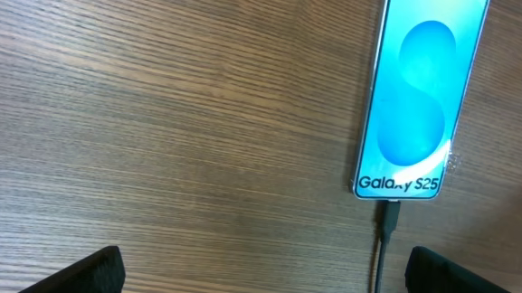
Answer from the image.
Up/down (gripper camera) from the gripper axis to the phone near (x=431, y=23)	Up.
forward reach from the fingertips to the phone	5.2 inches.
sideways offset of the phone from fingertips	Right 4.1 inches.
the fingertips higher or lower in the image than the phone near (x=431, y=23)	Lower.
